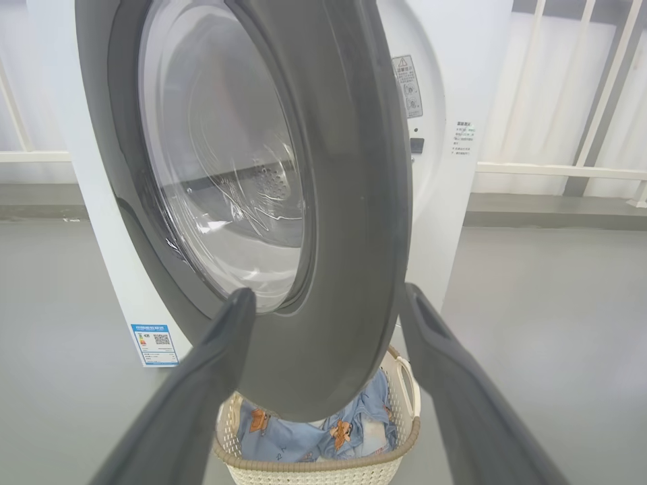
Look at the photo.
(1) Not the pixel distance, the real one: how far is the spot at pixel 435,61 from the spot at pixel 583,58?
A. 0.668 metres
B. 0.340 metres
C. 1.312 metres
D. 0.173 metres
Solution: C. 1.312 metres
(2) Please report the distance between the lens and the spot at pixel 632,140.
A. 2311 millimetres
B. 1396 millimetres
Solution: B. 1396 millimetres
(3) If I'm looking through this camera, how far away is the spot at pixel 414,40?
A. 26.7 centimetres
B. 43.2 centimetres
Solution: B. 43.2 centimetres
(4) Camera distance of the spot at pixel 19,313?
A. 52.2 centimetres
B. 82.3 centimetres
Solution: B. 82.3 centimetres
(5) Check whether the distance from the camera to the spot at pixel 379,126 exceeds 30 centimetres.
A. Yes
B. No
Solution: B. No
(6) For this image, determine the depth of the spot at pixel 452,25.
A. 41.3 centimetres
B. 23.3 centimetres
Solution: A. 41.3 centimetres
